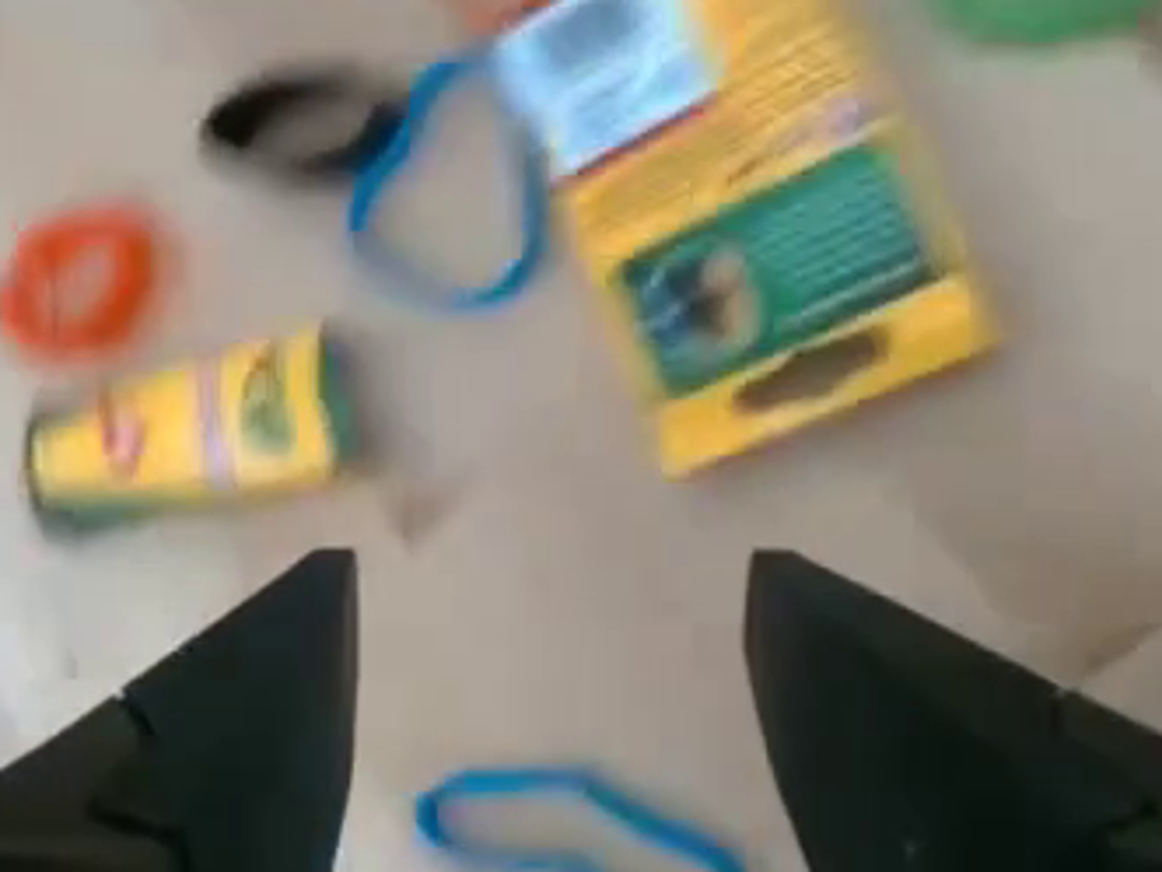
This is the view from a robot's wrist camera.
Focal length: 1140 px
The estimated width of the yellow-and-green crayon box @ (222, 428) is 0.04 m.
The yellow-and-green crayon box @ (222, 428) lies at roughly 0.29 m from the camera.
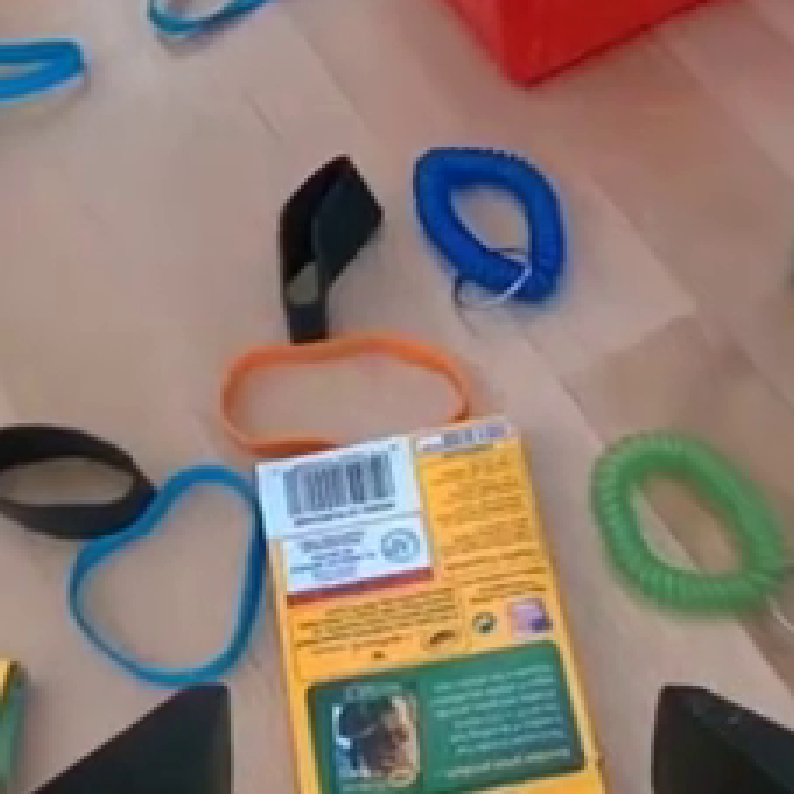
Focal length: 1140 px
The estimated width of the green coil @ (655, 456) is 0.04 m.
The green coil @ (655, 456) lies at roughly 0.30 m from the camera.
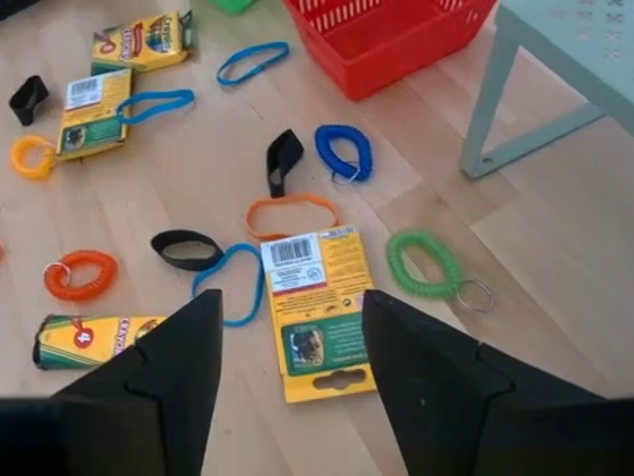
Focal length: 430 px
The orange coil @ (58, 270) lies at roughly 0.35 m from the camera.
